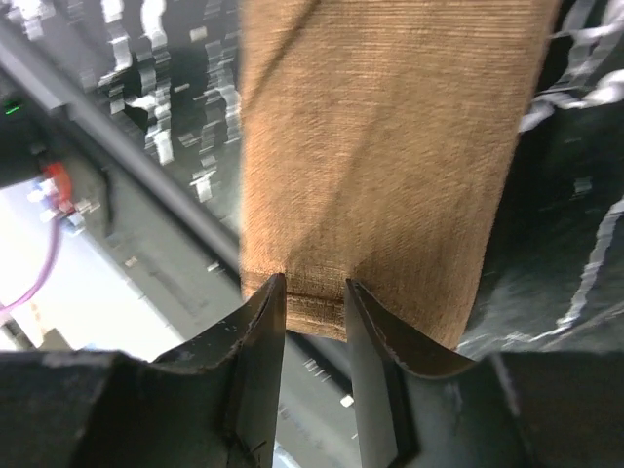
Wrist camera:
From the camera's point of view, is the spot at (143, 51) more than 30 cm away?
no

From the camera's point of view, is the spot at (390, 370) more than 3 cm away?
yes

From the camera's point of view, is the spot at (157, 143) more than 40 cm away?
no

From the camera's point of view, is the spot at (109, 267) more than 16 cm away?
yes

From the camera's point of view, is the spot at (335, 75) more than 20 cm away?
no

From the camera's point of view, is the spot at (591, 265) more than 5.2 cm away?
yes

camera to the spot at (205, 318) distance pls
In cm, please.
around 27.3 cm

